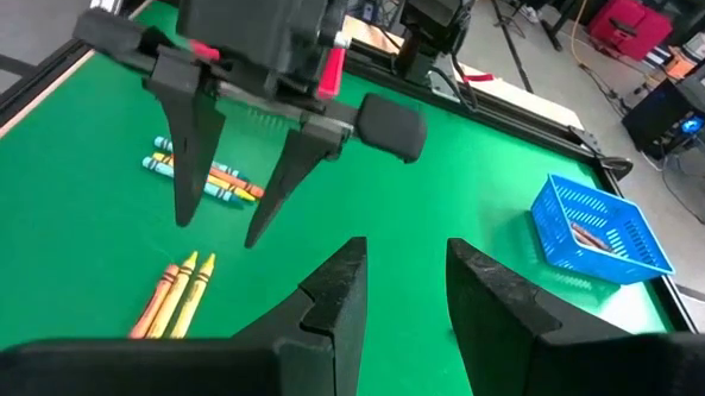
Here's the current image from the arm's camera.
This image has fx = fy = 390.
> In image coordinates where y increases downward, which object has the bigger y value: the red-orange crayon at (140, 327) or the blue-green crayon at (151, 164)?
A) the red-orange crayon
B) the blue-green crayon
A) the red-orange crayon
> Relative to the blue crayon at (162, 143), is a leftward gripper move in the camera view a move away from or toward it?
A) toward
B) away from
A) toward
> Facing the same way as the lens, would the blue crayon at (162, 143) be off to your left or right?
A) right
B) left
B) left
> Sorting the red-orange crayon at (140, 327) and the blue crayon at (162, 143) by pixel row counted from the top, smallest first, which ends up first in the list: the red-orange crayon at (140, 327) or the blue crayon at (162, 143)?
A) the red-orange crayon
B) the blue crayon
B) the blue crayon
